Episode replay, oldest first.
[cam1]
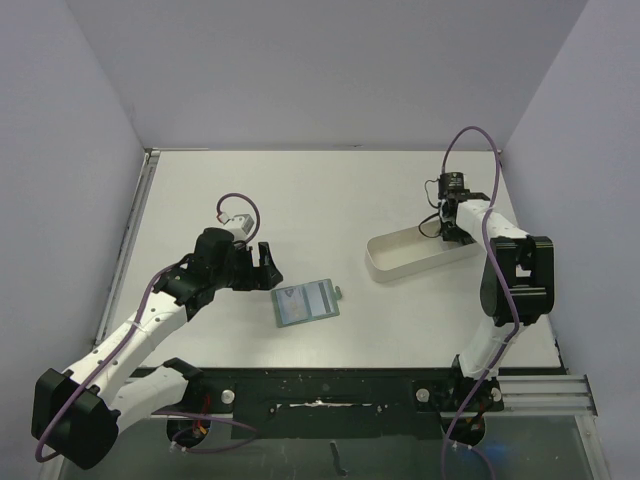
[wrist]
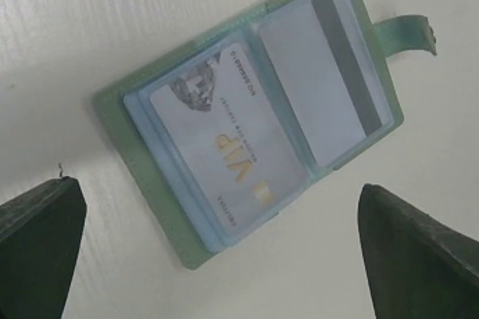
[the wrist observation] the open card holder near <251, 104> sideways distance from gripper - 1.2 cm right
